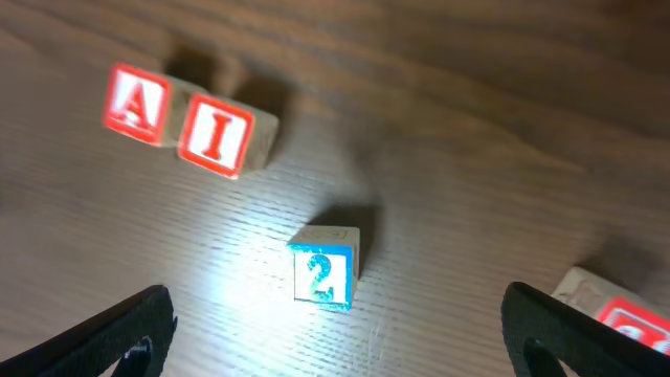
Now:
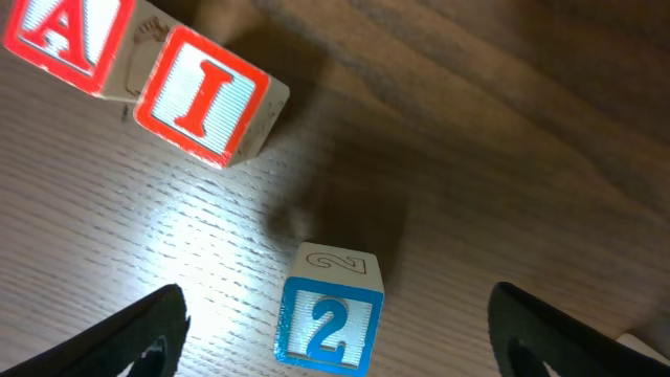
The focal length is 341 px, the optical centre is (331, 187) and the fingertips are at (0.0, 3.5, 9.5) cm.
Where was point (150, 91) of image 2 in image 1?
[185, 136]
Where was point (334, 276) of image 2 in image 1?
[319, 242]
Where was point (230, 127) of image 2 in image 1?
[235, 150]
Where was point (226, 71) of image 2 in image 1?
[227, 116]
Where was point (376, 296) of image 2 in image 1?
[347, 250]
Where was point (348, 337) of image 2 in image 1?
[334, 283]
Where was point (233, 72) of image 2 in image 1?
[231, 115]
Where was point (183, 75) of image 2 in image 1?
[203, 123]
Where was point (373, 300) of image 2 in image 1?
[345, 253]
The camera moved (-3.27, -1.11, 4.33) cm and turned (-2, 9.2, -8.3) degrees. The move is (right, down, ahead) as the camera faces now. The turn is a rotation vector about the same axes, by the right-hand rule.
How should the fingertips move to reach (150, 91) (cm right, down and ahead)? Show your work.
Match in image 1: (185, 136)
Lens distortion: small
Corrected for the turn = (185, 136) rotated by (2, -9.2, 8.3) degrees = (125, 92)
Shift in x = 125 − 150 = -25 px
Pixels from centre = 125 − 331 = -206 px
Depth = (focal length × move right − pixels from centre × move ahead) ÷ shift = (341 × (-3.27) − (-206) × 4.33) ÷ (-25) = (-1115.07 − (-891.98)) ÷ (-25) = -223.09 ÷ (-25) = 8.9 cm
Right of the camera = (x − centre x) × depth ÷ focal length = (150 − 331) × 8.9 ÷ 341 = -4.7 cm
Down from the camera = (y − centre y) × depth ÷ focal length = (91 − 187) × 8.9 ÷ 341 = -2.5 cm
Offset = (right, down, depth) − fingertips = (-4.7, -2.5, 8.9) − (0.0, 3.5, 9.5) = (-4.7, -6.0, -0.6) cm
Between the fingers? no
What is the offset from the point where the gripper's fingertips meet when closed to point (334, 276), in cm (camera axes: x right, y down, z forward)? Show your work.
Match in image 1: (319, 242)
Lens distortion: small
Corrected for the turn = (319, 242) rotated by (2, -9.2, 8.3) degrees = (257, 225)
Shift in x = 257 − 334 = -77 px
Pixels from centre = 257 − 331 = -74 px
Depth = (focal length × move right − pixels from centre × move ahead) ÷ shift = (341 × (-3.27) − (-74) × 4.33) ÷ (-77) = (-1115.07 − (-320.42)) ÷ (-77) = -794.65 ÷ (-77) = 10.3 cm
Right of the camera = (x − centre x) × depth ÷ focal length = (334 − 331) × 10.3 ÷ 341 = 0.1 cm
Down from the camera = (y − centre y) × depth ÷ focal length = (276 − 187) × 10.3 ÷ 341 = 2.7 cm
Offset = (right, down, depth) − fingertips = (0.1, 2.7, 10.3) − (0.0, 3.5, 9.5) = (0.1, -0.8, 0.8) cm
Between the fingers? maybe
